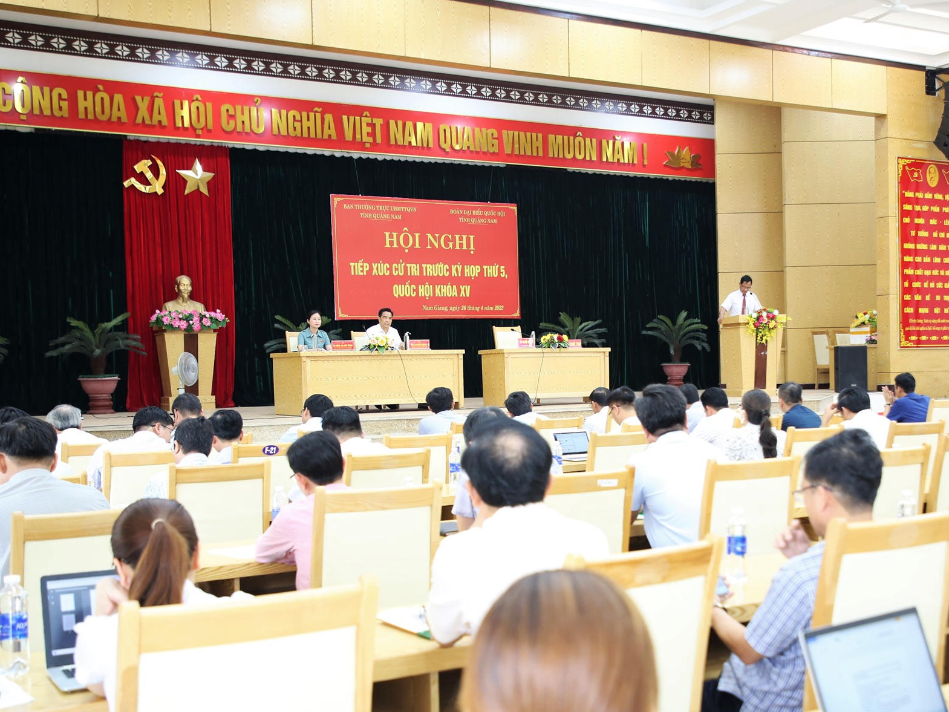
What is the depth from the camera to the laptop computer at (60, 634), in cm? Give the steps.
Opposite edges: (76, 572), (83, 689)
True size across the view ≈ 24.2 cm
Size in pixels = √((83 - 76)² + (689 - 572)²) = 117 px
Focal length ≈ 1010 px
Distance = focal length × true size / size in pixels = 1010 × 24.2 / 117 = 208.9 cm
